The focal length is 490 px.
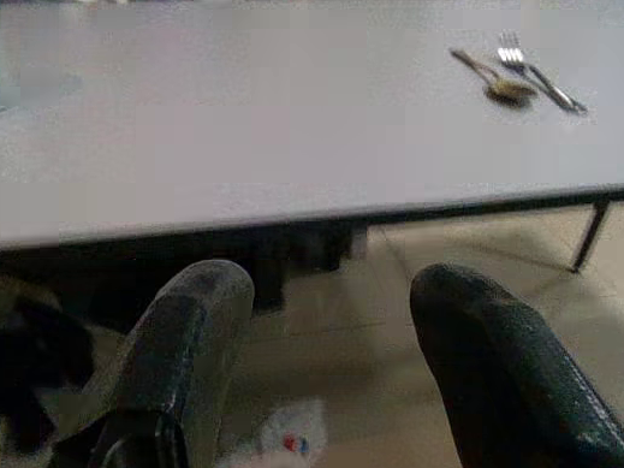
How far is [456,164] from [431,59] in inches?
9.69

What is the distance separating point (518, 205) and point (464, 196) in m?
0.039

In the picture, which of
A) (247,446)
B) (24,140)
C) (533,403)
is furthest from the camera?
(247,446)

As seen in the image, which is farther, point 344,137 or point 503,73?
point 503,73

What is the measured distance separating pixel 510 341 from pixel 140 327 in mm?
53

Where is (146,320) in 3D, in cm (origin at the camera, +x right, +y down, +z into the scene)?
(-2.5, 1.3, 7.2)

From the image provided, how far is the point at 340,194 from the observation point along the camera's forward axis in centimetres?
30.8

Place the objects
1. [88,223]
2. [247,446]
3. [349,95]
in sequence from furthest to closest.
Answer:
1. [247,446]
2. [349,95]
3. [88,223]

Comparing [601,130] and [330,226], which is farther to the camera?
[601,130]

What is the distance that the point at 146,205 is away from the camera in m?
0.285

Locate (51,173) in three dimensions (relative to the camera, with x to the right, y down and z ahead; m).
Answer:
(-0.168, -0.039, 0.310)

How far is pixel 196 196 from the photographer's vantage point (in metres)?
0.296

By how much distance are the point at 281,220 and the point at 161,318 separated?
0.686 ft

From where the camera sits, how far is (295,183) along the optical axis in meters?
0.316

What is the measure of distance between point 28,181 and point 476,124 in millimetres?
336

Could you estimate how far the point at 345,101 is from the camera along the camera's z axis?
437 millimetres

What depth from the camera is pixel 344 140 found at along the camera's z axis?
37.3 cm

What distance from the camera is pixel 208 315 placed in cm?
7.4

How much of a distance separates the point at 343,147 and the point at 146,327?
0.305 meters

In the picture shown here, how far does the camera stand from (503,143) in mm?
383

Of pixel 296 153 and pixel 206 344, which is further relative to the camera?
pixel 296 153

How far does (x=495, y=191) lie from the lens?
32.1 cm

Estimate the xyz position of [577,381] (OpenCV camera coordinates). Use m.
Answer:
(0.034, 0.019, 0.063)
